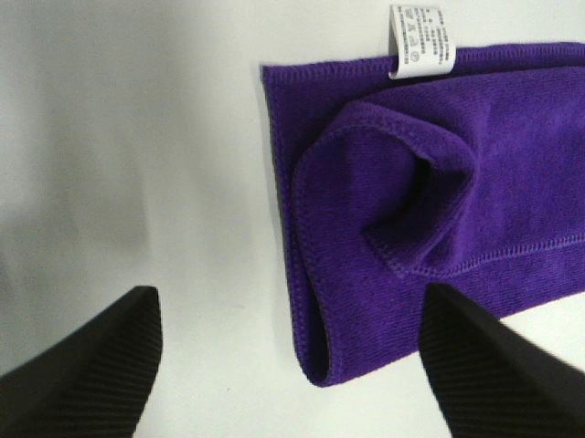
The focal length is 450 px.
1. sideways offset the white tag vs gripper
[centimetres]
5.4 cm right.
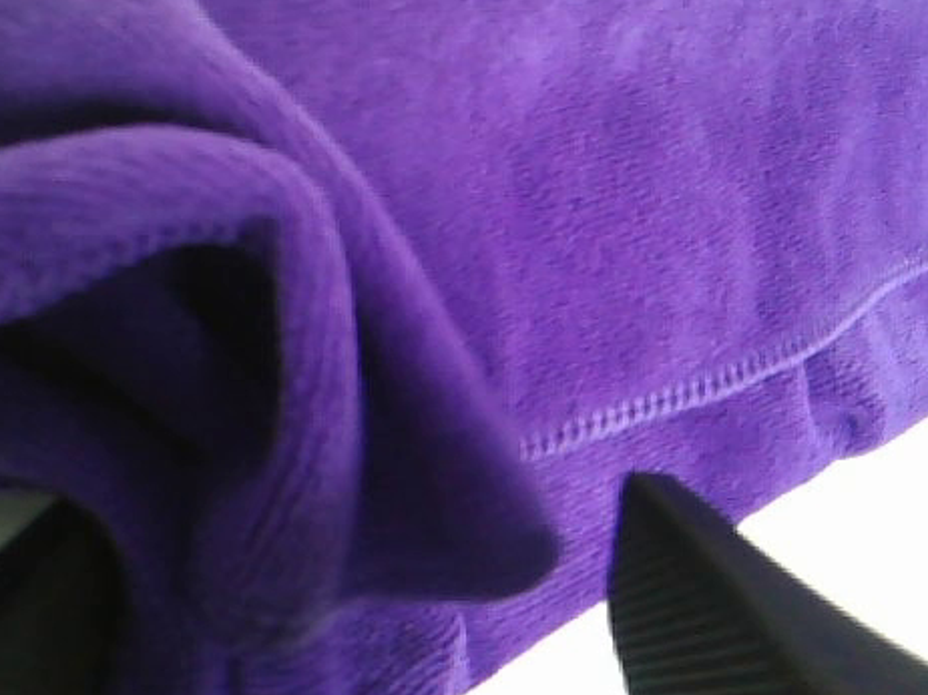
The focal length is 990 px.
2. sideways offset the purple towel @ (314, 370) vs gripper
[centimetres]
0.5 cm left.
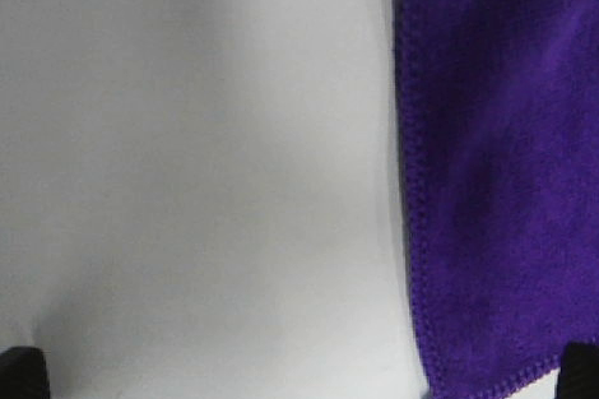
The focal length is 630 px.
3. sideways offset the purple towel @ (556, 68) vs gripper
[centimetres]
5.5 cm right.
